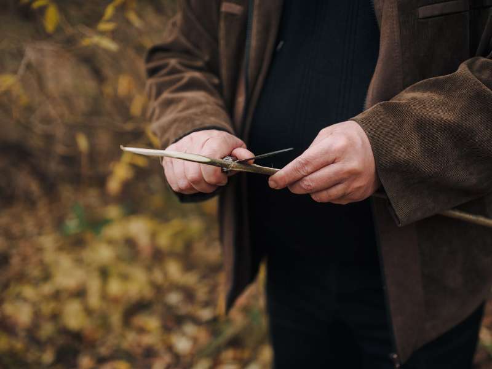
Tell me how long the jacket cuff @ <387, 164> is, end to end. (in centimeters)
14.5 cm.
